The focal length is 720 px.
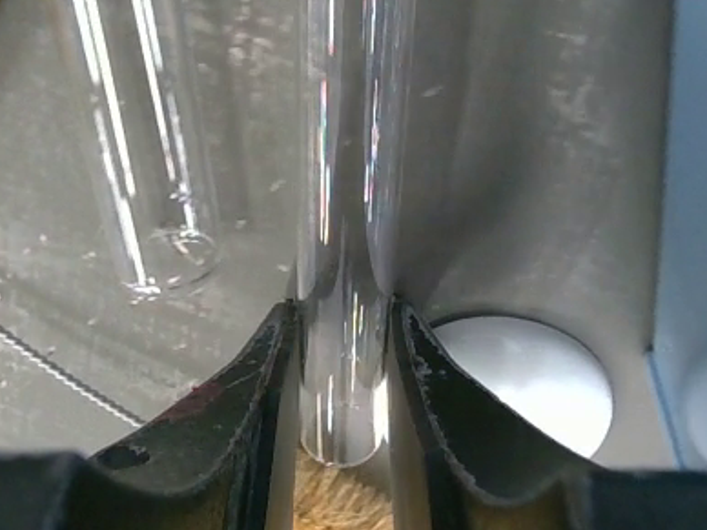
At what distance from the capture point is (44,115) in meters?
0.13

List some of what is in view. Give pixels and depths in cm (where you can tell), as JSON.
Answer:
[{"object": "brown brush", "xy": [330, 529], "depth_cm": 17.1}, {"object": "slim clear glass tube", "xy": [365, 48]}]

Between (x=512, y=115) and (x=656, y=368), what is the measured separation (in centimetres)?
6.4

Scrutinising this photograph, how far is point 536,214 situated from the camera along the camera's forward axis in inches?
5.21

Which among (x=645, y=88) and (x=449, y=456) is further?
(x=645, y=88)

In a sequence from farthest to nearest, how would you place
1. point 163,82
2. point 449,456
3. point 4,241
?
point 4,241
point 163,82
point 449,456

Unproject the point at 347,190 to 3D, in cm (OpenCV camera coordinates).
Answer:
(-0.1, -1.4, 13.1)

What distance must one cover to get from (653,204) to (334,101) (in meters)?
0.06

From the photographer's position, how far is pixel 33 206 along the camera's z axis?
14.5cm

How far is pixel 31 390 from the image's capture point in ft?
0.59

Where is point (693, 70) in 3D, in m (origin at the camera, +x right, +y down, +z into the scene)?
(0.052, -0.030, 0.106)

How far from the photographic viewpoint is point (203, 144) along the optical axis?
0.432ft

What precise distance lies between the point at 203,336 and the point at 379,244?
0.161ft

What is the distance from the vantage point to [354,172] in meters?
0.13

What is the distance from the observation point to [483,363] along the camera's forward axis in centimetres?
14.8

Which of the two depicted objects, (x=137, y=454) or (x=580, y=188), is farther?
(x=580, y=188)

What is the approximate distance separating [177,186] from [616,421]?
10.9cm

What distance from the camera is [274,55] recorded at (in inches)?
4.70
